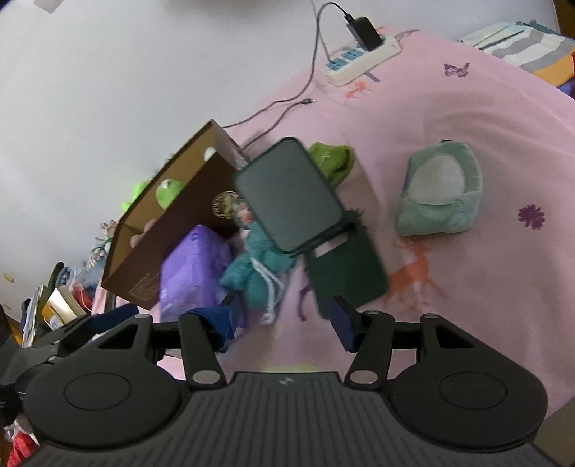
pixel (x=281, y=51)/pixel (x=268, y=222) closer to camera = pixel (x=268, y=222)
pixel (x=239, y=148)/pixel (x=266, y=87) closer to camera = pixel (x=239, y=148)
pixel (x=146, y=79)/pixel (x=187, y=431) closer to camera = pixel (x=187, y=431)
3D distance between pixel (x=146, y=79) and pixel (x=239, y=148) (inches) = 15.6
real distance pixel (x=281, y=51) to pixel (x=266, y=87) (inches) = 4.4
